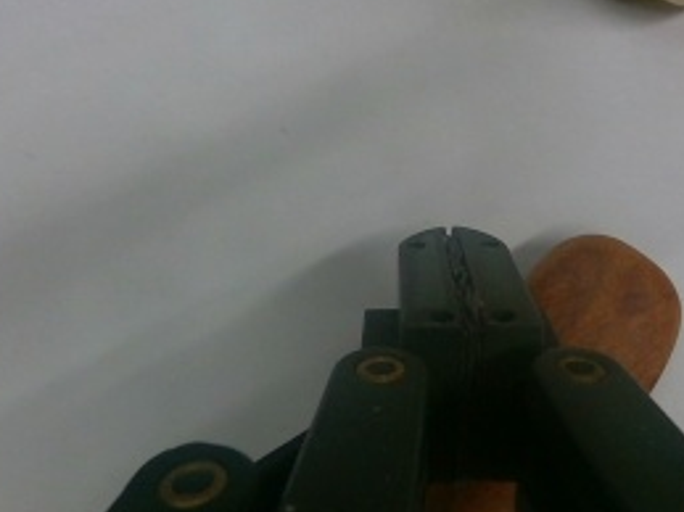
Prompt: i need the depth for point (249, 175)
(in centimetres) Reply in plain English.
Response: The camera sees point (249, 175) at a depth of 12.9 centimetres.

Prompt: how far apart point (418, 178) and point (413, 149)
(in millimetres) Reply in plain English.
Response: Straight-line distance, point (418, 178) to point (413, 149): 7 millimetres.

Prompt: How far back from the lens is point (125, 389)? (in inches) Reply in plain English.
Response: From where the picture was taken, point (125, 389) is about 4.7 inches away.

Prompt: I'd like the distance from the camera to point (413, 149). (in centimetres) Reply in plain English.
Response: The z-distance from the camera to point (413, 149) is 12.8 centimetres.

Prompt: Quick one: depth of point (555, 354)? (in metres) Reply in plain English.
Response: The z-distance from the camera to point (555, 354) is 0.072 metres.

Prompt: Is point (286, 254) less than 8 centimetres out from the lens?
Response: No.

